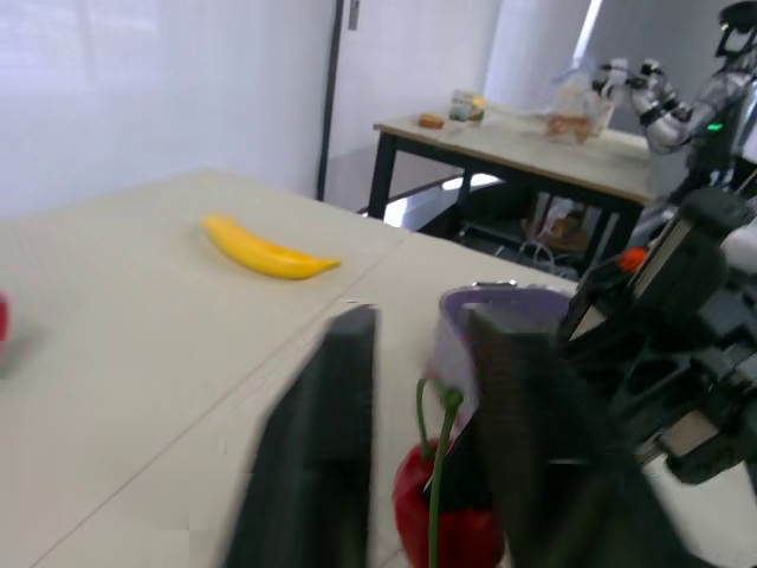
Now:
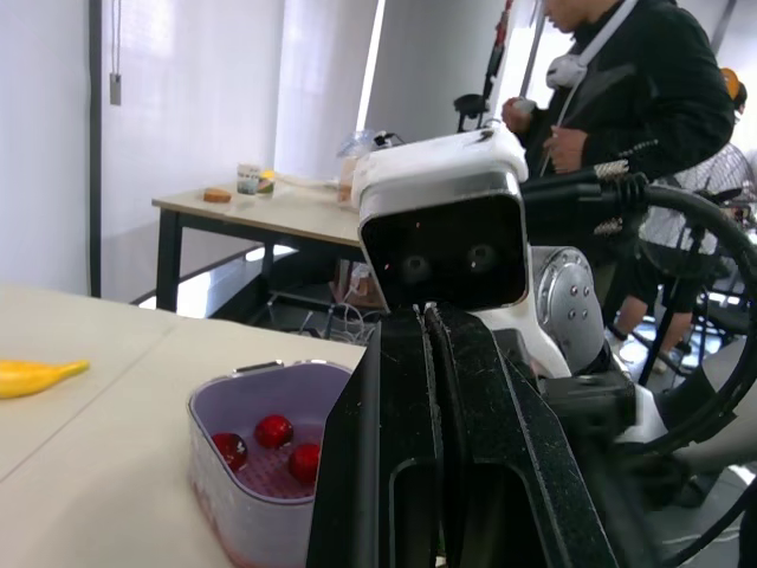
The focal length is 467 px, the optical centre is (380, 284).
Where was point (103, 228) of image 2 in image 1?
[330, 149]
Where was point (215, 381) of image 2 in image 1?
[460, 290]
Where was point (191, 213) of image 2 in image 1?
[407, 137]
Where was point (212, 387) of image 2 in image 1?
[458, 294]
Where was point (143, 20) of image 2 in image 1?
out of view
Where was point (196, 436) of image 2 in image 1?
[445, 331]
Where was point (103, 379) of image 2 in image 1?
[351, 275]
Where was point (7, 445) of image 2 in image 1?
[291, 314]
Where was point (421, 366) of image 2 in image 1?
on the gripper
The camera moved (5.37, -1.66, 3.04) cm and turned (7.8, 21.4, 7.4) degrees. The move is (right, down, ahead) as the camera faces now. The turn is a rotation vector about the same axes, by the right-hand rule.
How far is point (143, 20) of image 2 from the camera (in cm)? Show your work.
Match in image 1: out of view, so can't triangulate
Estimated depth ≈ 117.1 cm
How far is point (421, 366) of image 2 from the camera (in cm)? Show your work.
Match in image 1: it moves with the camera, so can't triangulate
Estimated depth ≈ 7.0 cm
